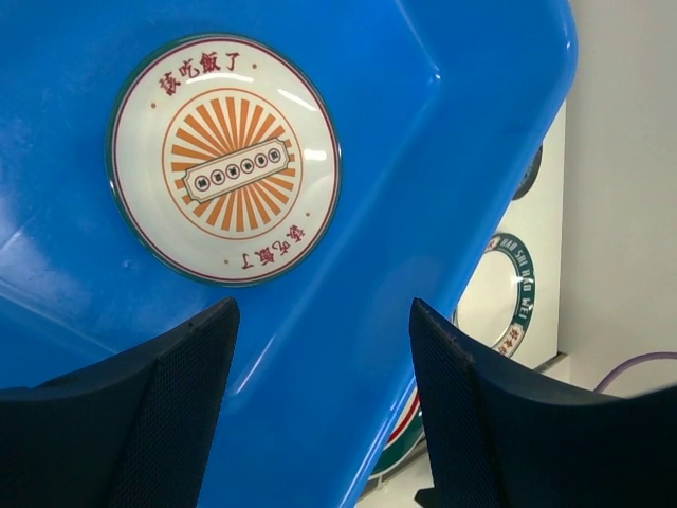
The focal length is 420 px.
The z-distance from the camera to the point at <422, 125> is 18.0 inches.
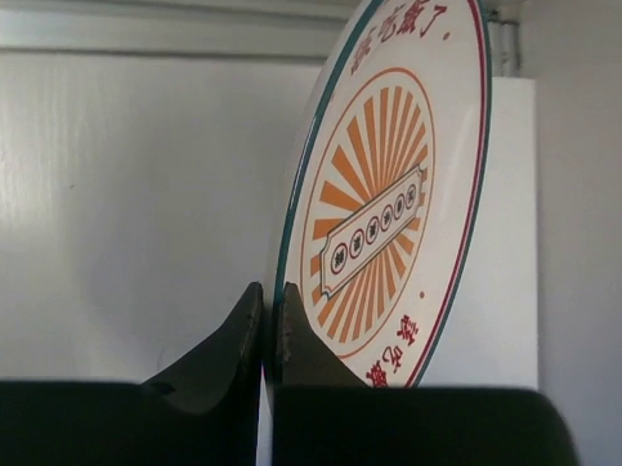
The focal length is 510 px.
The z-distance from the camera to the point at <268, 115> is 13.2 inches.
